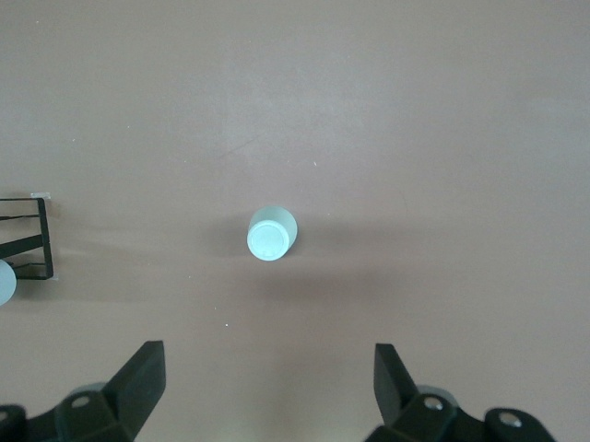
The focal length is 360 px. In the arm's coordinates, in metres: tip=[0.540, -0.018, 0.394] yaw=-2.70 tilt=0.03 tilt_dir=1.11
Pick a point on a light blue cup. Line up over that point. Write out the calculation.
Light blue cup: at (273, 225)
Going straight down, the gripper lands at: (293, 230)
Offset right in the image ≈ -0.025 m
Offset up in the image ≈ 0.014 m
Image right, in the arm's axes = (cos(yaw), sin(yaw)) = (cos(-2.70), sin(-2.70)) = (-0.904, -0.427)
Image up, in the arm's axes = (-sin(yaw), cos(yaw)) = (0.427, -0.904)
Move = offset right × image right + offset up × image up = -0.025 × (-0.904, -0.427) + 0.014 × (0.427, -0.904) = (0.029, -0.002) m
Goal = tip + move = (0.540, -0.018) + (0.029, -0.002) = (0.569, -0.020) m
Length of the move = √(0.029² + (-0.002)²) = 0.029 m
Lined up to begin with (within 0.02 m)? 0.029 ≥ 0.02, so no
